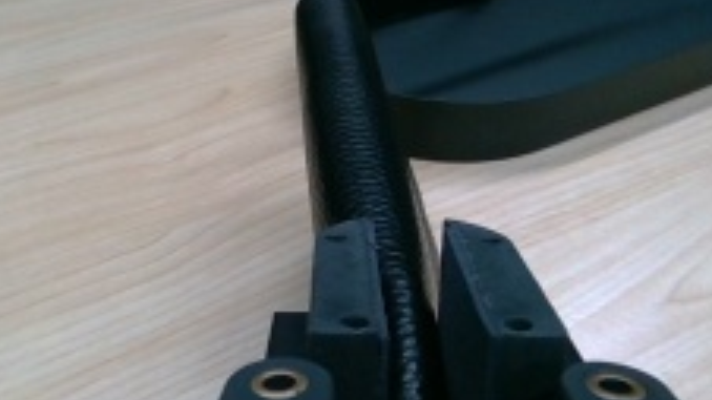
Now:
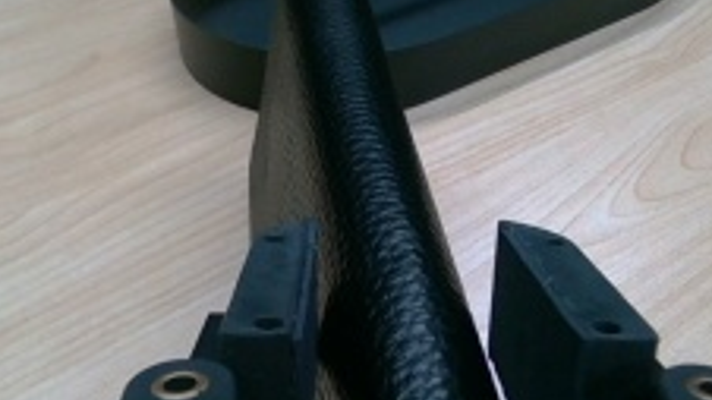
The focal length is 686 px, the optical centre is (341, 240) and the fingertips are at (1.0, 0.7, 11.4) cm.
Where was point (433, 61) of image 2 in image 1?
[547, 110]
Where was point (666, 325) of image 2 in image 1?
out of view
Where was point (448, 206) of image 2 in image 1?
[567, 250]
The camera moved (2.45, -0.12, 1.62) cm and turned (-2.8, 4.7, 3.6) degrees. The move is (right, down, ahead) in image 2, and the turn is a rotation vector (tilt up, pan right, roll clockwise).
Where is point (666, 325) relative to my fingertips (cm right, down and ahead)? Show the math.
Same point in image 1: out of view, so can't triangulate
Estimated depth ≈ 20.8 cm
Right of the camera = (x − centre x) × depth ÷ focal length = (666 − 341) × 20.8 ÷ 686 = 9.9 cm
Down from the camera = (y − centre y) × depth ÷ focal length = (325 − 240) × 20.8 ÷ 686 = 2.6 cm
Offset = (right, down, depth) − fingertips = (9.9, 2.6, 20.8) − (1.0, 0.7, 11.4) = (8.9, 1.9, 9.4) cm
Would closing now pinch that exact spot? no
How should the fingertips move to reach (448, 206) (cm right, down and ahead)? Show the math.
Same point in image 1: (567, 250)
Lens distortion: small
With the camera's turn undone = (567, 250) rotated by (2.8, -4.7, -3.6) degrees = (505, 204)
Disparity in x = 505 − 448 = 57 px
Pixels from centre = 505 − 341 = 164 px
Depth = (focal length × move right − pixels from centre × move ahead) ÷ disparity = (686 × 2.45 − 164 × 1.62) ÷ 57 = (1680.7 − 265.68) ÷ 57 = 1415.02 ÷ 57 = 24.8 cm
Right of the camera = (x − centre x) × depth ÷ focal length = (448 − 341) × 24.8 ÷ 686 = 3.9 cm
Down from the camera = (y − centre y) × depth ÷ focal length = (206 − 240) × 24.8 ÷ 686 = -1.2 cm
Offset = (right, down, depth) − fingertips = (3.9, -1.2, 24.8) − (1.0, 0.7, 11.4) = (2.9, -1.9, 13.4) cm
Would closing now pinch that exact spot? no
